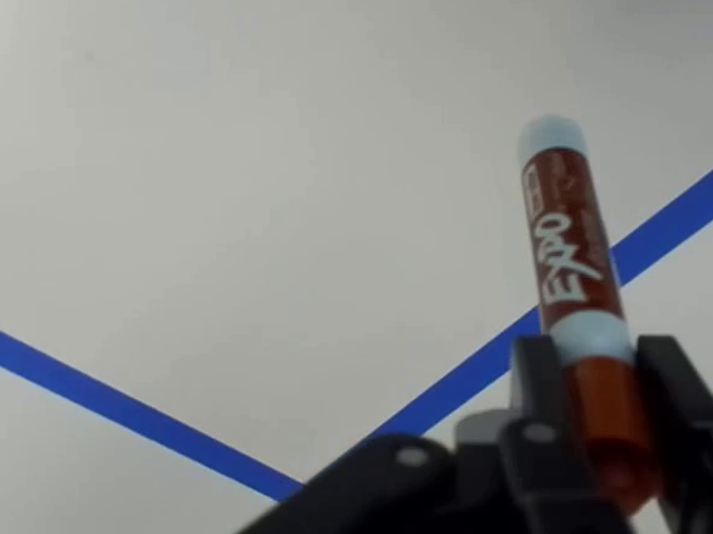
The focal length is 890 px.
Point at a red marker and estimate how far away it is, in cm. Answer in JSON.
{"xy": [566, 232], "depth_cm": 19.6}
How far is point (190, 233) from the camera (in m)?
0.419
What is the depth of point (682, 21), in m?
0.357
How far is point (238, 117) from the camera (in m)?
0.379
